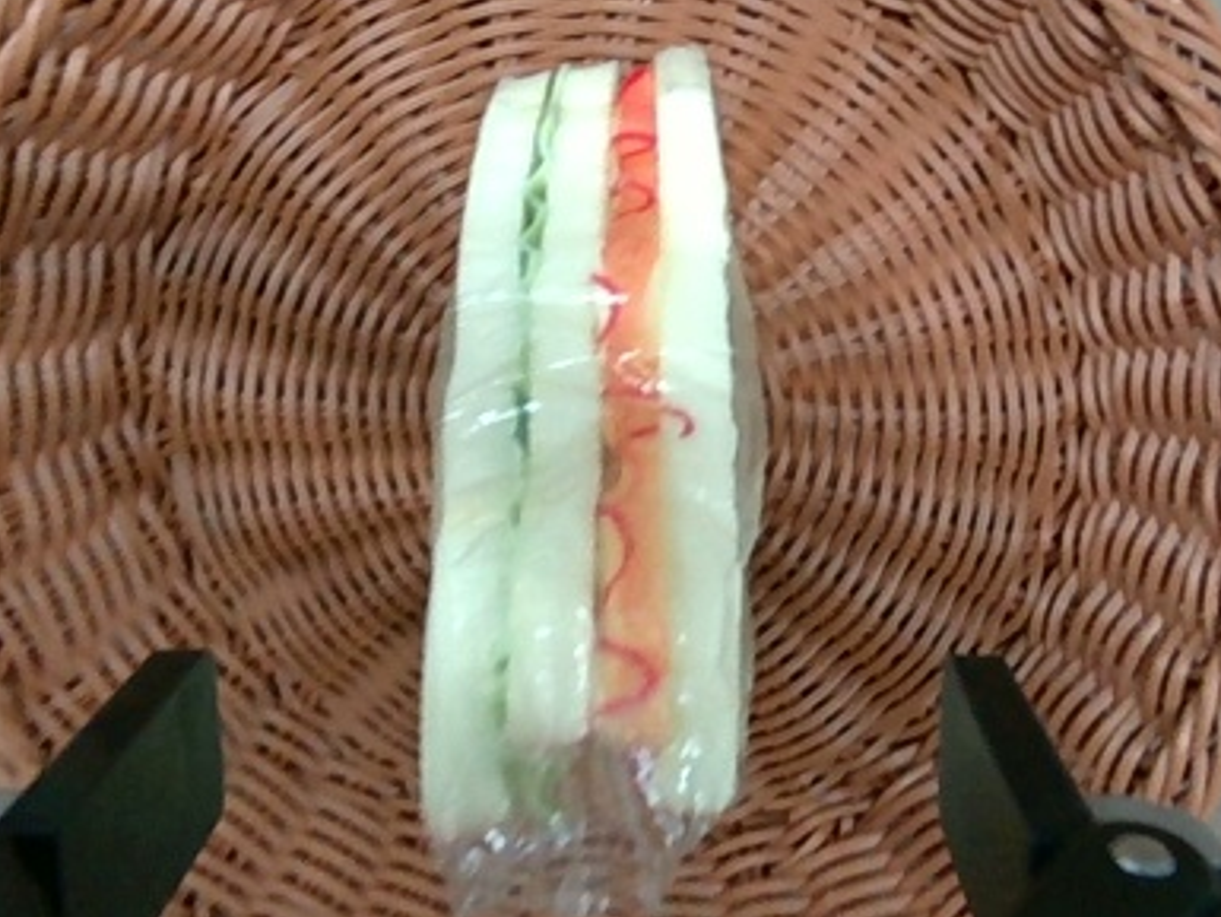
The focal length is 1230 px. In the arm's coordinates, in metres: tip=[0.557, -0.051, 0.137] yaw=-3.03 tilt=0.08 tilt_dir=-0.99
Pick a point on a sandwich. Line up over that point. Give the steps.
Sandwich: pixel (591, 452)
Going straight down, the gripper lands at: (602, 625)
Gap right in the picture ≈ -0.002 m
Gap up in the picture ≈ 0.023 m
Picture right, in the arm's axes = (cos(yaw), sin(yaw)) = (cos(-3.03), sin(-3.03)) = (-0.994, -0.111)
Picture up, in the arm's axes = (-sin(yaw), cos(yaw)) = (0.111, -0.994)
Move = gap right × picture right + gap up × picture up = -0.002 × (-0.994, -0.111) + 0.023 × (0.111, -0.994) = (0.005, -0.023) m
New position = tip + move = (0.557, -0.051) + (0.005, -0.023) = (0.562, -0.074) m
Length of the move = √(0.005² + (-0.023)²) = 0.024 m
Lined up to begin with (within 0.02 m)? 0.024 ≥ 0.02, so no
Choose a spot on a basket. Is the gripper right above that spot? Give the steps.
Basket: pixel (1025, 299)
Going straight down, the gripper lands at: (602, 625)
Gap right in the picture ≈ 0.087 m
Gap up in the picture ≈ 0.036 m
Picture right, in the arm's axes = (cos(yaw), sin(yaw)) = (cos(-3.03), sin(-3.03)) = (-0.994, -0.111)
Picture up, in the arm's axes = (-sin(yaw), cos(yaw)) = (0.111, -0.994)
Move = gap right × picture right + gap up × picture up = 0.087 × (-0.994, -0.111) + 0.036 × (0.111, -0.994) = (-0.082, -0.045) m
New position = tip + move = (0.557, -0.051) + (-0.082, -0.045) = (0.475, -0.096) m
Length of the move = √((-0.082)² + (-0.045)²) = 0.094 m
Lined up (within 0.02 m)? 0.094 ≥ 0.02, so no
